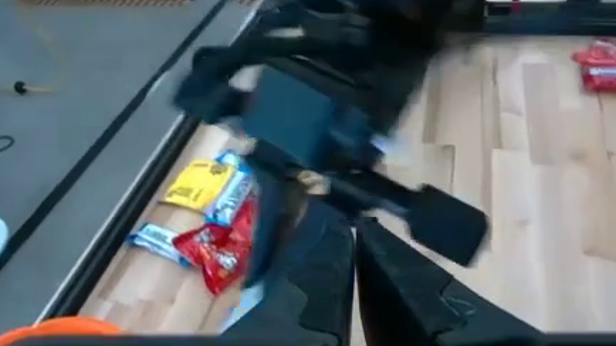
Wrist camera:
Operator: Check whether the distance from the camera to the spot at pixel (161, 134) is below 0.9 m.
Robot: No
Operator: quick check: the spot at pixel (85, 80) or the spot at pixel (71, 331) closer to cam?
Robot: The spot at pixel (71, 331), it seems.
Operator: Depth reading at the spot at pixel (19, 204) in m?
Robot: 1.83 m, roughly.
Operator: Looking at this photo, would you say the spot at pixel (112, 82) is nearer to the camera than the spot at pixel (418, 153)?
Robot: No
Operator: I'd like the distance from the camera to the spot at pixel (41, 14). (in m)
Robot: 3.05 m from the camera.
